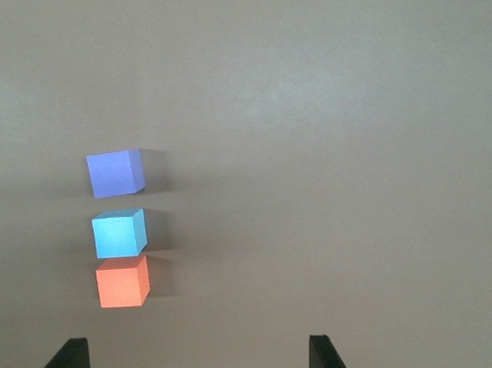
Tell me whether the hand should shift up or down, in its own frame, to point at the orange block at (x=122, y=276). down
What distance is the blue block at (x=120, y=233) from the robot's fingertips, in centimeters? 39.8
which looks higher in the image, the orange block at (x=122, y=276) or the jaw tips the orange block at (x=122, y=276)
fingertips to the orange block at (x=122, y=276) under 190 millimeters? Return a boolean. false
